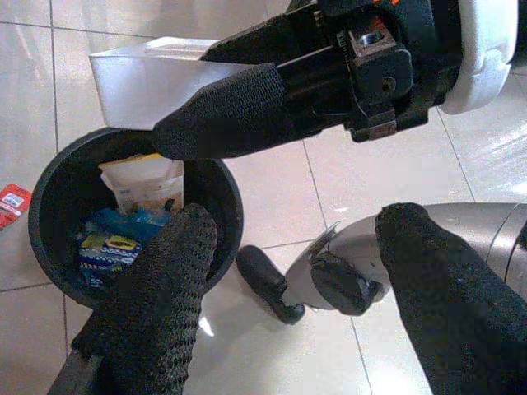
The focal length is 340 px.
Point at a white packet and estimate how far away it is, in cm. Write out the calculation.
Location: (145, 185)
Opposite edges: (108, 186), (183, 178)
Apparent size = √((183 - 108)² + (186 - 178)²) = 75 px
Physical size ≈ 10.8 cm
Depth = focal length × physical size / apparent size = 340 × 10.8 / 75 = 49.0 cm
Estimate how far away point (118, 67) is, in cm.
12.8
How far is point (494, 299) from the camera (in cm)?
6.2
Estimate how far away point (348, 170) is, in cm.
87.1
